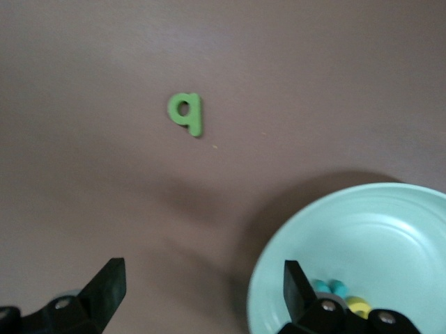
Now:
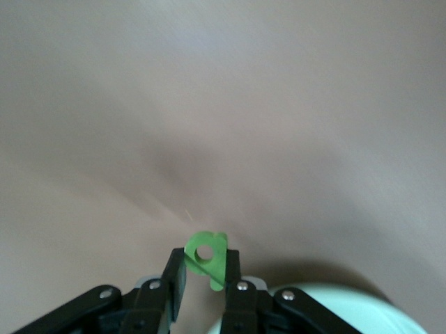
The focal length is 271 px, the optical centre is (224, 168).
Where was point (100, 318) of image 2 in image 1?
on the gripper
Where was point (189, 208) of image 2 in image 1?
[215, 141]
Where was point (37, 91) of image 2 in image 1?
[63, 58]
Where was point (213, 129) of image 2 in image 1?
[225, 59]
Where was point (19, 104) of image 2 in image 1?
[47, 74]
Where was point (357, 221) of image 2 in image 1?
[375, 121]
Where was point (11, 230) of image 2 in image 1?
[49, 201]
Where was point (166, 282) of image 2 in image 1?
on the gripper
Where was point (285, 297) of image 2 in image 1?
on the gripper
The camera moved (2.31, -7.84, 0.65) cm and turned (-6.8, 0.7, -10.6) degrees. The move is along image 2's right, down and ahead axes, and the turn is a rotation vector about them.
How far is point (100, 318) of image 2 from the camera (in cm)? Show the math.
Match in image 1: it moves with the camera, so can't triangulate
Depth by eye ≈ 10.0 cm
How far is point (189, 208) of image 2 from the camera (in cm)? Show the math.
Match in image 1: (215, 141)
Lens distortion: small
With the camera's turn undone = (215, 141) rotated by (6.8, -0.7, 10.6) degrees = (220, 107)
Disparity in y = 107 - 208 = -101 px
Pixels from centre = 107 - 168 = -61 px
Depth = (focal length · move down - pixels from centre · move ahead) / disparity = (271 · (-7.84) - (-61) · 0.65) / (-101) = (-2124.64 - (-39.65)) / (-101) = -2084.99 / (-101) = 20.6 cm
